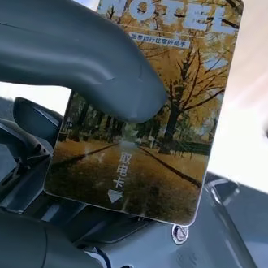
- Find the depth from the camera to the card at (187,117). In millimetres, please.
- 121 mm.
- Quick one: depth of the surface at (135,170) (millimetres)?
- Estimated at 122 mm.
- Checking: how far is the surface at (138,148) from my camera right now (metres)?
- 0.123 m or so.
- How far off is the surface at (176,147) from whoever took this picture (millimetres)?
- 121 mm from the camera.
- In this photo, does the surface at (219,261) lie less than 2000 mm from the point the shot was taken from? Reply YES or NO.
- YES
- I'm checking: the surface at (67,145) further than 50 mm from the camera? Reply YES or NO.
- YES
